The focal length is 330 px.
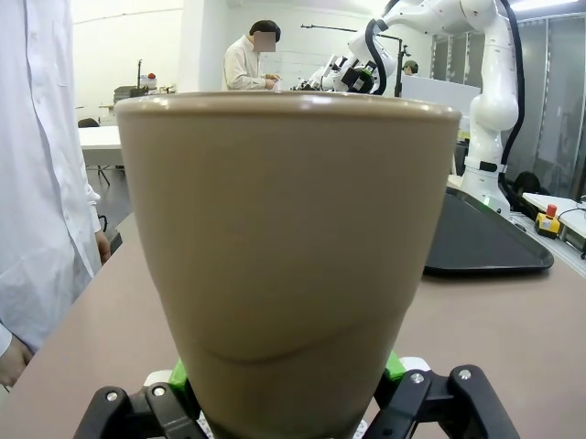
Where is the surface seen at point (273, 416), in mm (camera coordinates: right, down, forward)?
(-4, 54, 84)

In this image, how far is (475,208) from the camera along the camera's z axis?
543 millimetres

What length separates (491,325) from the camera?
244mm

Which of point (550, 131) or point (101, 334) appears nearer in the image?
point (101, 334)

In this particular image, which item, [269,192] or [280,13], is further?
[280,13]

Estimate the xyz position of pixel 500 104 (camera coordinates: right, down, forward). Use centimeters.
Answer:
(55.3, -31.6, 69.9)

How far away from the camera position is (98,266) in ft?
1.795

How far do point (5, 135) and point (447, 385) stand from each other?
498 millimetres

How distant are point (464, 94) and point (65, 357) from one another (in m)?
2.547

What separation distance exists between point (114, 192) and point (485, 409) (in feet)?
11.166

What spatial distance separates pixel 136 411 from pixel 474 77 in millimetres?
4431

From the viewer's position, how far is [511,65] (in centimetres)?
68.0

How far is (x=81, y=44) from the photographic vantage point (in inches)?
125.25

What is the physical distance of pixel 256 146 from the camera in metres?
0.053

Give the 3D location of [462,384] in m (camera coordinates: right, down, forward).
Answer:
(0.054, 0.049, 0.085)

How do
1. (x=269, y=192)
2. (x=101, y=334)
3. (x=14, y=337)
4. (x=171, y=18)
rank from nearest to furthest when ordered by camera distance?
(x=269, y=192) → (x=101, y=334) → (x=14, y=337) → (x=171, y=18)

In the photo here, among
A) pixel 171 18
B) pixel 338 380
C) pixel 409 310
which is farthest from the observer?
pixel 171 18

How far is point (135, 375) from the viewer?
179 mm

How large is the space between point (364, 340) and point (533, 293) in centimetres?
33.7

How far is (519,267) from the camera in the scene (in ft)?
1.049

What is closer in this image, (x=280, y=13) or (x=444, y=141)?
(x=444, y=141)

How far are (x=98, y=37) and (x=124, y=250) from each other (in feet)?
14.197

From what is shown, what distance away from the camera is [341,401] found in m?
0.086
